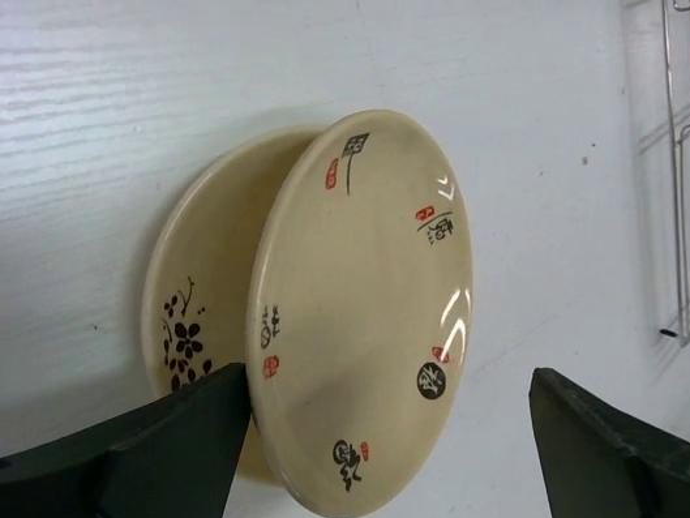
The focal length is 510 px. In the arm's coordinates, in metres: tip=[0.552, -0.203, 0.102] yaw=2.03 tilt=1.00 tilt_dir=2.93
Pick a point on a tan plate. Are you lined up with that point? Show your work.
Tan plate: at (358, 316)
Where the gripper would land if lowered vertically: (304, 349)
Error right in the image ~ 0.031 m
Error up in the image ~ 0.008 m
Image right, in the arm's axes = (cos(yaw), sin(yaw)) = (cos(2.03), sin(2.03)) = (-0.443, 0.896)
Image up, in the arm's axes = (-sin(yaw), cos(yaw)) = (-0.896, -0.443)
Move = error right * image right + error up * image up = 0.031 * (-0.443, 0.896) + 0.008 * (-0.896, -0.443) = (-0.021, 0.024) m
Goal = tip + move = (0.552, -0.203) + (-0.021, 0.024) = (0.531, -0.179) m
Length of the move = sqrt((-0.021)**2 + 0.024**2) = 0.032 m
Lined up (within 0.02 m)? 0.032 >= 0.02, so no
